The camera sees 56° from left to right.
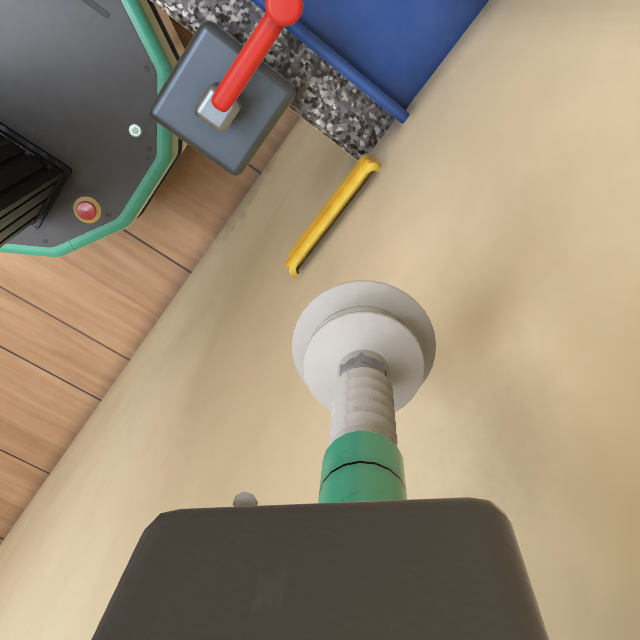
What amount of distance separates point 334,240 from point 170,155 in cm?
65.0

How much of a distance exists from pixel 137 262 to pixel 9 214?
0.515m

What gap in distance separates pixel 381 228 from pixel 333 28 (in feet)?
0.672

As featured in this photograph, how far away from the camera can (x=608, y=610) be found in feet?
0.426

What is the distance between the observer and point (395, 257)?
1.155 ft

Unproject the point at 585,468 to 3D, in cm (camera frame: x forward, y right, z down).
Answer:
(15.6, 6.8, 3.8)

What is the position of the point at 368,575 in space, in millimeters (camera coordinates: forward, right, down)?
(44, 3, 18)

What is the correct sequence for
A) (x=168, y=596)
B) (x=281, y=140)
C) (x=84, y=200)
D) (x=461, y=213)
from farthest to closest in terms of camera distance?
1. (x=281, y=140)
2. (x=84, y=200)
3. (x=461, y=213)
4. (x=168, y=596)

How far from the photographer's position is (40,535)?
1042 mm

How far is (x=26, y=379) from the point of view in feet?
4.855

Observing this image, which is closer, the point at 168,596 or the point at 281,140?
the point at 168,596

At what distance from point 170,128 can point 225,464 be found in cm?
27.4

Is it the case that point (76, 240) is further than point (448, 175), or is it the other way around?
point (76, 240)

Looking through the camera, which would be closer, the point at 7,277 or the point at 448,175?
the point at 448,175

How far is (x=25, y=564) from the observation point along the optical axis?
3.266 feet

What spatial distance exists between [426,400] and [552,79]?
0.183m

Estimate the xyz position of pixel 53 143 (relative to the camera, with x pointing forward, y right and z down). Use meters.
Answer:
(1.010, -0.444, -0.294)

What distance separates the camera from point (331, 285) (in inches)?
16.80

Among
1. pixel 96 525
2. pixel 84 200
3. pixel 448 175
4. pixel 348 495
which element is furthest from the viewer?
pixel 84 200

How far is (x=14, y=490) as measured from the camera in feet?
5.320

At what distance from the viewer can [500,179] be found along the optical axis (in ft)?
0.957

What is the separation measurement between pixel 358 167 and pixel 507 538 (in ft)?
1.572

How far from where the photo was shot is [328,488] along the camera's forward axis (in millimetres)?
118
